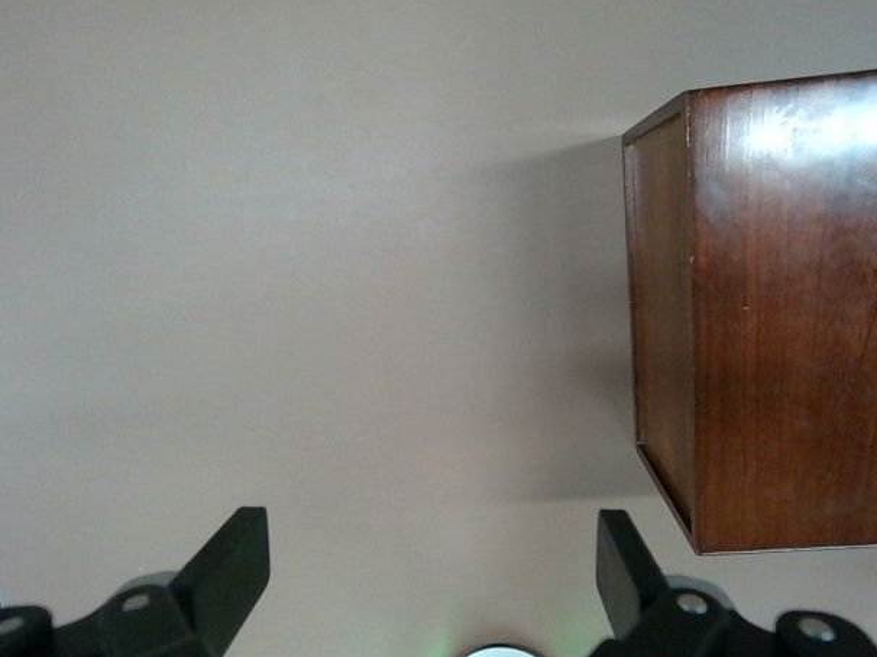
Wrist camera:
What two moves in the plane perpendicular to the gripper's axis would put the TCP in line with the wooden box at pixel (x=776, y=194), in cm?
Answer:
Move 22 cm to the right and 13 cm up.
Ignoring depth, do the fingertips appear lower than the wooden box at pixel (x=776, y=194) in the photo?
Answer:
Yes.
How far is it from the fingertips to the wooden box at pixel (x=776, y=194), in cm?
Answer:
It measures 34 cm.
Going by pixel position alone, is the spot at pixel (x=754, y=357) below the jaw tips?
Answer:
No.
